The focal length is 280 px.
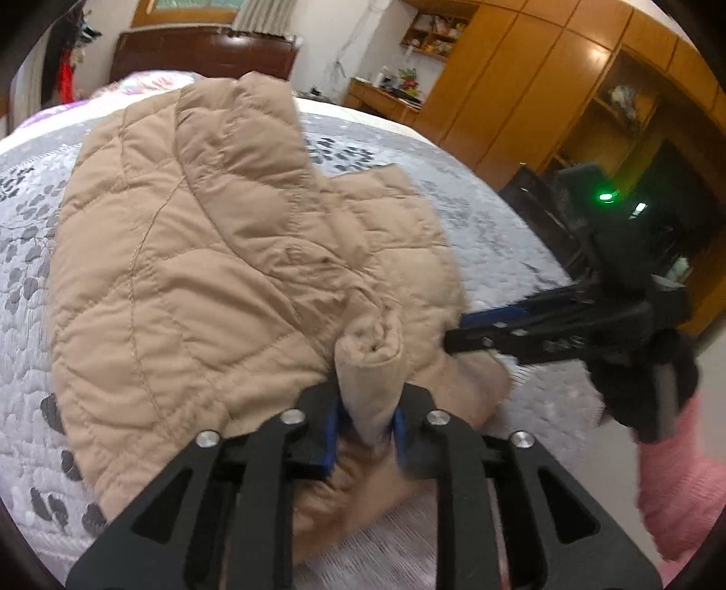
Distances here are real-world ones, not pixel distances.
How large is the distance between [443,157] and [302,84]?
2.491 metres

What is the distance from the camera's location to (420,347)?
6.67 inches

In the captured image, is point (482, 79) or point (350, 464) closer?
point (350, 464)

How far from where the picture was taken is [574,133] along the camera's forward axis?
1087mm

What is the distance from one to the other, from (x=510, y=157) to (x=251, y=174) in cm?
177.9

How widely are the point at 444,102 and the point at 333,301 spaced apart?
7.165ft

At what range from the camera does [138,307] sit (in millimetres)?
89

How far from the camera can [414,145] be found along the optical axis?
62.8 cm

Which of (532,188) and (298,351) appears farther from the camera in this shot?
(532,188)

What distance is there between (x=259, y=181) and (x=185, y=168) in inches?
2.04

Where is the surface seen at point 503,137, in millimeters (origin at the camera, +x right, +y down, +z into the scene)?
(871, -1022, 1388)

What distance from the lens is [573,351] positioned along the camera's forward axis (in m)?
0.118

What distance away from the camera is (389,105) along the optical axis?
204.0 cm

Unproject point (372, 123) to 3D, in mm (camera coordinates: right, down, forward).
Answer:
(15, -465, 632)

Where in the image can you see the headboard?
[204, 55]

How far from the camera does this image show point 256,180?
0.139 metres

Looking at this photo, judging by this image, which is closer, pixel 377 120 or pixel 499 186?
pixel 377 120

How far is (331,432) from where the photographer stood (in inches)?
3.05
